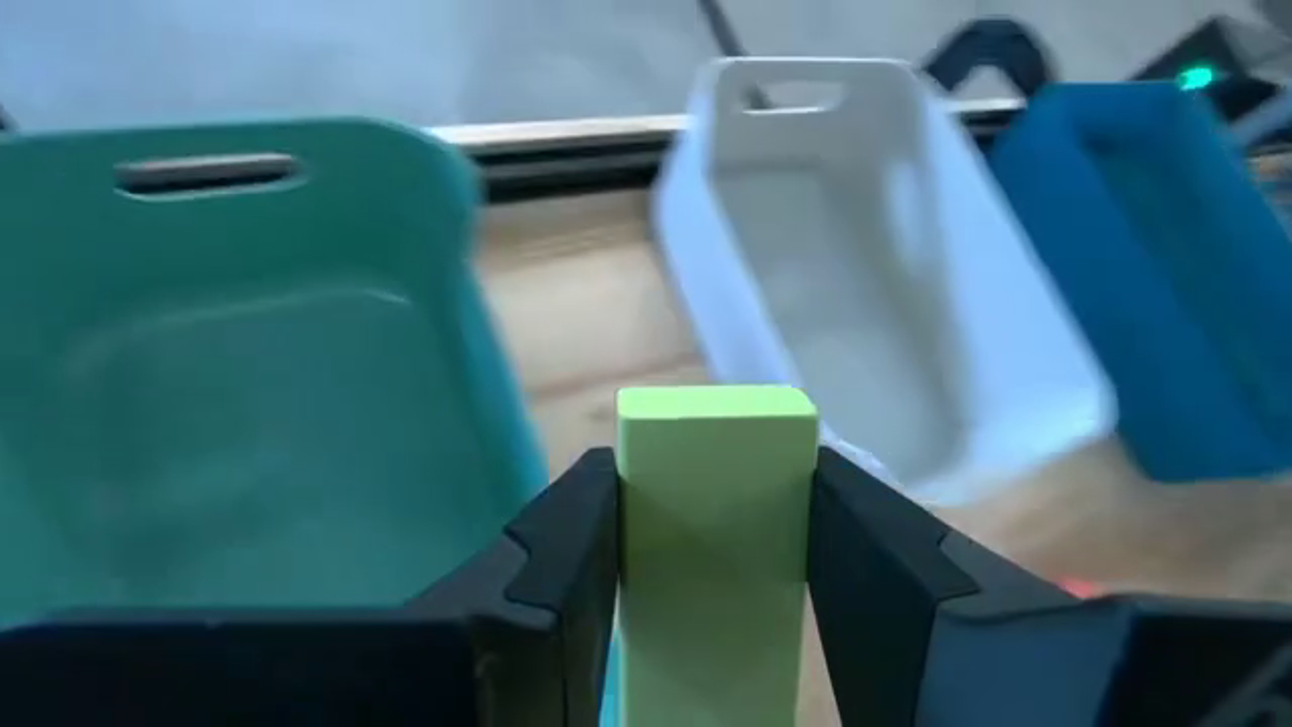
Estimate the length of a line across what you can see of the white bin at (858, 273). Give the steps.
Actual span ~ 15.7 cm
Edge pixels: (708, 362), (1002, 196)
Apparent span = sqrt((1002 - 708)**2 + (362 - 196)**2) = 338 px
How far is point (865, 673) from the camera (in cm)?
7.5
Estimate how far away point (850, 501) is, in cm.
8.3
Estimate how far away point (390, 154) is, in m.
0.20
